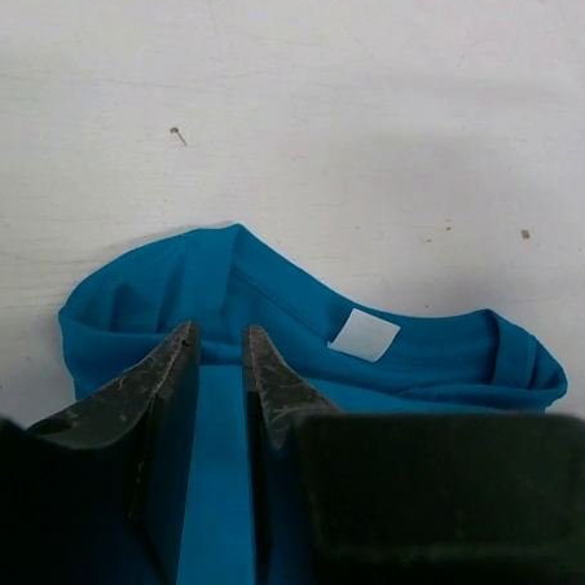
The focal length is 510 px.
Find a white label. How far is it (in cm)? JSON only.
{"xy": [366, 335], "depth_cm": 23.5}
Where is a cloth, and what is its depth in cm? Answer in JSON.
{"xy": [214, 277], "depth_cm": 21.4}
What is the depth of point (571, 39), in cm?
32.5
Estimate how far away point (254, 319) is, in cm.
22.2
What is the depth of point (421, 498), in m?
0.032
